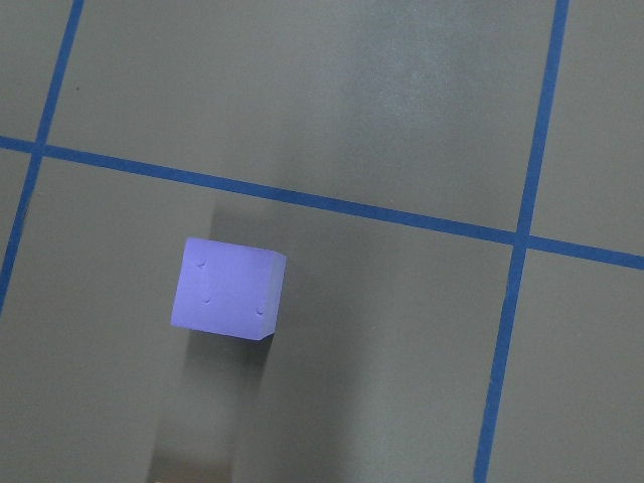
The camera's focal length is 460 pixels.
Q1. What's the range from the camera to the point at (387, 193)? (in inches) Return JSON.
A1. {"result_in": 14.5}

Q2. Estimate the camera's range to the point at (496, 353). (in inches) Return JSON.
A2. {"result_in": 13.9}

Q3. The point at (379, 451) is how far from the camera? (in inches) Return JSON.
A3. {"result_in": 13.8}

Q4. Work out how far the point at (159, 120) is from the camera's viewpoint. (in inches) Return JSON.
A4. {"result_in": 15.2}

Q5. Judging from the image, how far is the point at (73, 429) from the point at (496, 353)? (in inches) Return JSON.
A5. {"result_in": 13.2}

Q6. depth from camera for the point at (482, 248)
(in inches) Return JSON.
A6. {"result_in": 14.2}

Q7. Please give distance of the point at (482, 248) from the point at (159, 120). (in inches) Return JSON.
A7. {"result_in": 11.1}

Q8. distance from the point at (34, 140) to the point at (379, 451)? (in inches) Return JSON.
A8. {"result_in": 14.9}

